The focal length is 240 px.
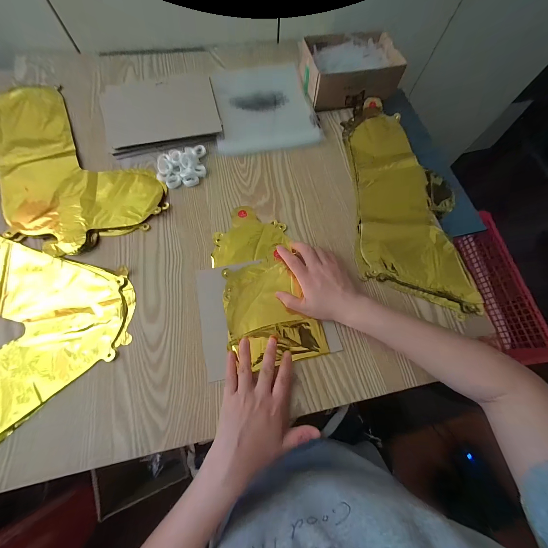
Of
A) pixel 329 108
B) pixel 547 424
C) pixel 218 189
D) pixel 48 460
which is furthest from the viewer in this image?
pixel 329 108

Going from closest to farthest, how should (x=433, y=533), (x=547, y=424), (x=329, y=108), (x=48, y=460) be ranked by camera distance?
(x=433, y=533), (x=547, y=424), (x=48, y=460), (x=329, y=108)

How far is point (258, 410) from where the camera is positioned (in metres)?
0.28

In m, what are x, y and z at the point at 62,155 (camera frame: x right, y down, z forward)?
(-0.390, -0.218, 0.435)

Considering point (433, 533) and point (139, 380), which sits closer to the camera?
point (433, 533)

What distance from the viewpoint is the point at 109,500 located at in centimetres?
64.6

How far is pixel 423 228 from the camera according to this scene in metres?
0.42

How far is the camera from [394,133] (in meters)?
0.47

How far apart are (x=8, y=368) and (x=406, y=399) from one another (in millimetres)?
807

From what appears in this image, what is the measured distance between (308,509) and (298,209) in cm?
40.1

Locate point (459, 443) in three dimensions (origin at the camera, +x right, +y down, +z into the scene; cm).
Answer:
(47.1, 43.0, 59.8)

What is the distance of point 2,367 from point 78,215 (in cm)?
23.8

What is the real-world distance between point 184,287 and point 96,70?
0.57 metres

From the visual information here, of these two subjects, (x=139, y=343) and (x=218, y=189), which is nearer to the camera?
(x=139, y=343)

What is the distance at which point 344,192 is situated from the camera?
1.445 ft

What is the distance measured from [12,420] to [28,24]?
175.4 centimetres

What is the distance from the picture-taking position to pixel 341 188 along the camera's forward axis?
443mm

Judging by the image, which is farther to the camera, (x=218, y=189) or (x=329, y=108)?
(x=329, y=108)

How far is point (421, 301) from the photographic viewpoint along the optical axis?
14.78 inches

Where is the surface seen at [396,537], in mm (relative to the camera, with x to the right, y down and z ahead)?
(97, 208, 186)

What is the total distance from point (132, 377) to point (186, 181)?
0.33m

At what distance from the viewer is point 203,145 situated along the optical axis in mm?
461

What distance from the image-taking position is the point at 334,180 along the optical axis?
45.0cm
